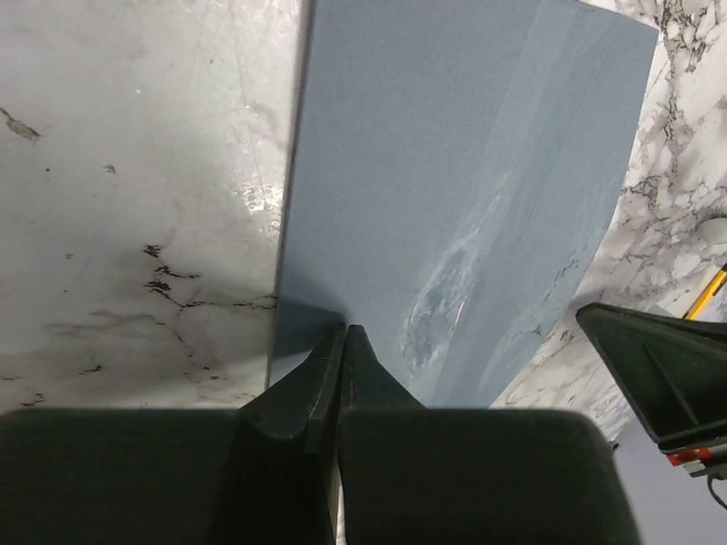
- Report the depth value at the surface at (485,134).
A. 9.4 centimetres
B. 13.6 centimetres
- B.
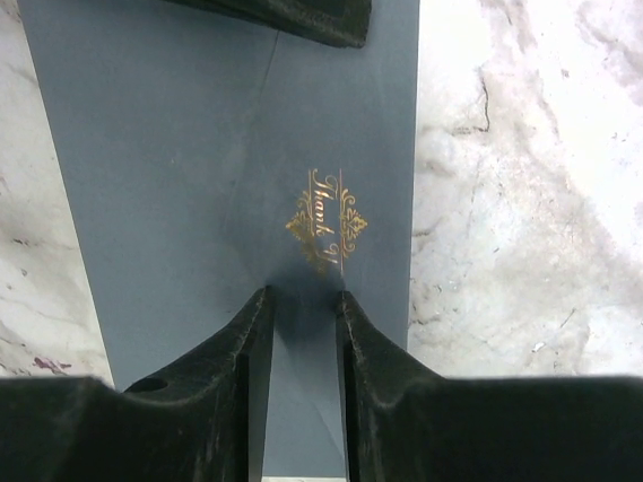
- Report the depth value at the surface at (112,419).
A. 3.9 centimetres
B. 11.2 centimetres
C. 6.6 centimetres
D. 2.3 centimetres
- A.
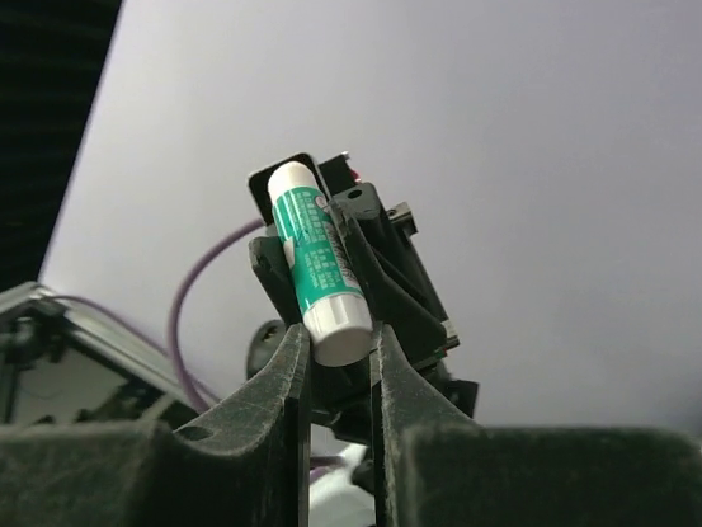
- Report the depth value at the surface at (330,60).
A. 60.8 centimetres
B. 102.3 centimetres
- A.
